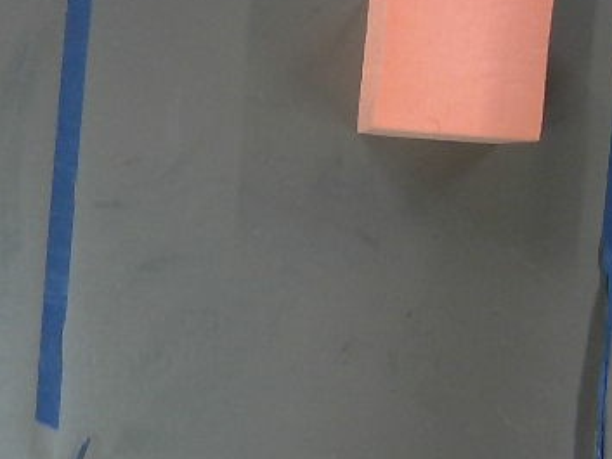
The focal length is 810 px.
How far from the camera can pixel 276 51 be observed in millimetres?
339

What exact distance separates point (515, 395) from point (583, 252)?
70 mm

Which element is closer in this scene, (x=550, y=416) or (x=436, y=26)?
(x=436, y=26)

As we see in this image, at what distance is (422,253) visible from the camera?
1.144 ft

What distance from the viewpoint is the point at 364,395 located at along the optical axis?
0.353m

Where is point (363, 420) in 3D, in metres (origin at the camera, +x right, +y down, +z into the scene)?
(0.025, 0.083, 0.354)

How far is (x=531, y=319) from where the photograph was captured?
0.352 meters

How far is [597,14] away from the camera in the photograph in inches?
13.42

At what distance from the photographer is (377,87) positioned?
0.288 meters

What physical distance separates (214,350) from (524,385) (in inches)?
5.40

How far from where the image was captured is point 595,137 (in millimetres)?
346

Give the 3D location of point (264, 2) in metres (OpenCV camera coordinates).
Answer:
(-0.017, -0.095, 0.337)

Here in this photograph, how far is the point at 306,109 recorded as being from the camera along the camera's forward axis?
1.122 ft

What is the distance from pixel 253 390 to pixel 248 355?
1.5 centimetres

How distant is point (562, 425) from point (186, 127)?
0.690 feet

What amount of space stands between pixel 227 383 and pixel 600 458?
16.9cm

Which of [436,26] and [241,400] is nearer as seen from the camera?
[436,26]

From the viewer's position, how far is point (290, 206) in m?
0.346

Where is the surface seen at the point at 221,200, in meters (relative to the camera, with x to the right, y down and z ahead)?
(-0.036, -0.013, 0.344)

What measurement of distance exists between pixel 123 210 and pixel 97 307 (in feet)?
0.141
